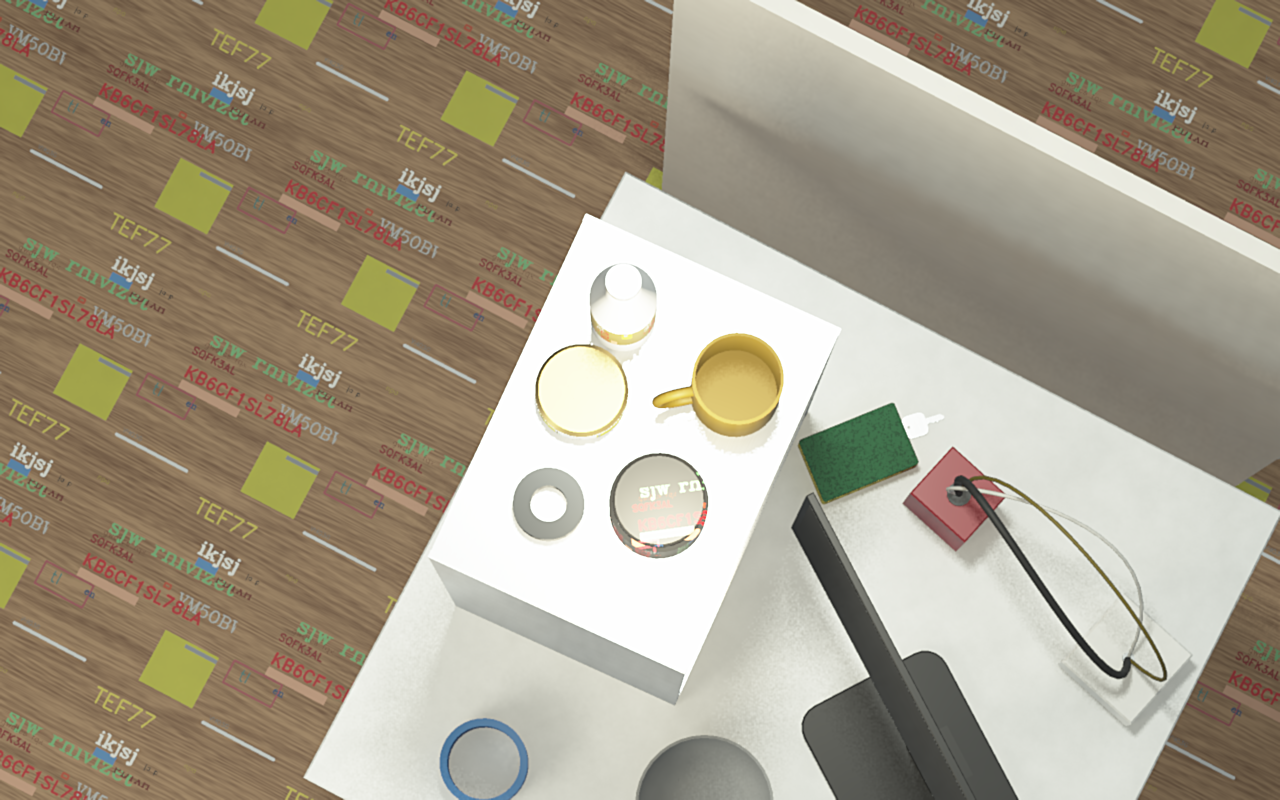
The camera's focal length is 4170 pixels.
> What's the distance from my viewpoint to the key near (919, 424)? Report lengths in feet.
14.5 feet
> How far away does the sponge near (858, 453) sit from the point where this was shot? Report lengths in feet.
14.4 feet
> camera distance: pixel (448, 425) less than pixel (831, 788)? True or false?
false
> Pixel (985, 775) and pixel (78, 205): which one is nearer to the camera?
pixel (985, 775)
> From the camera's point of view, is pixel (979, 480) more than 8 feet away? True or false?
true
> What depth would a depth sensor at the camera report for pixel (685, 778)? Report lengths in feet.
14.4 feet
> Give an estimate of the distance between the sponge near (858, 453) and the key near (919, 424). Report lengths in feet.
0.3 feet
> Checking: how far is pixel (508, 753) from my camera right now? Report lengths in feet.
14.4 feet
